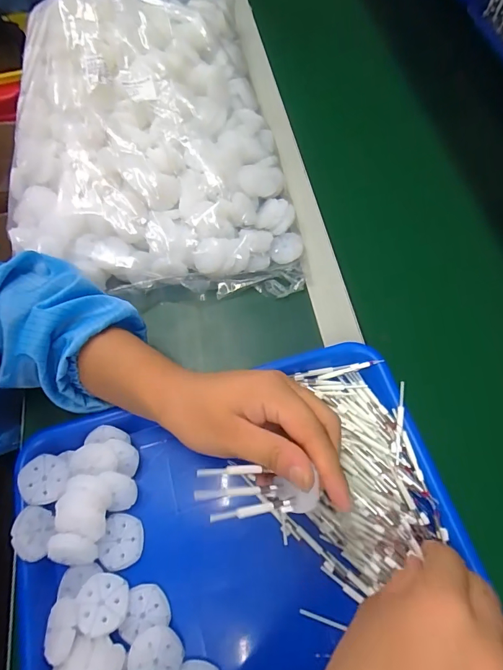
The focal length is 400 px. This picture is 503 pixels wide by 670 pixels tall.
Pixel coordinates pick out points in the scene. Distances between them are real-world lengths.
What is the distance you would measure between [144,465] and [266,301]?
0.656 ft

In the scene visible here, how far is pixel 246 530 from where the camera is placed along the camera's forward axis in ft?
1.117

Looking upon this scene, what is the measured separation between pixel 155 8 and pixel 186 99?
0.147 meters

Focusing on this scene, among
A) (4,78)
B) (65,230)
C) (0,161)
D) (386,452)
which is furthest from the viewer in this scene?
(0,161)

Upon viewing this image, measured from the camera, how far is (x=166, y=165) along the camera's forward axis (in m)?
0.444

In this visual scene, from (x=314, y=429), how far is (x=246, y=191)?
0.290m

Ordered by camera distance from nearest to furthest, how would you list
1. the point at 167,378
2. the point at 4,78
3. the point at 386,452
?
1. the point at 167,378
2. the point at 386,452
3. the point at 4,78

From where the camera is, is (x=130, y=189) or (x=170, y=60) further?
(x=170, y=60)

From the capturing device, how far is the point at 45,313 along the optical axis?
30.4cm

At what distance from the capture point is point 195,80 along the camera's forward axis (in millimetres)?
474

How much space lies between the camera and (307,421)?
264 mm

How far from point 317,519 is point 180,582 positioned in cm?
12.0

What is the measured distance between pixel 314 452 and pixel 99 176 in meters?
0.342

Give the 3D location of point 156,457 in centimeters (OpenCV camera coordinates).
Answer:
(-8.6, 11.0, 36.0)

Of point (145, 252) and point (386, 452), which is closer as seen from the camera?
point (386, 452)

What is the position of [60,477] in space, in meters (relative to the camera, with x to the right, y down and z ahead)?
(-0.160, 0.118, 0.331)

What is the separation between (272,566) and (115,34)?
0.577 m

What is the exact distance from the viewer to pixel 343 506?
25.3 centimetres

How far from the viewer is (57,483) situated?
329 millimetres

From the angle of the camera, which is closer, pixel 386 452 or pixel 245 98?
pixel 386 452

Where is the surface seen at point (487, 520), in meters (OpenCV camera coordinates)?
(0.416, 0.325, 0.736)

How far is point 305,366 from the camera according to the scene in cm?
37.1

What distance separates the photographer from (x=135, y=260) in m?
0.409
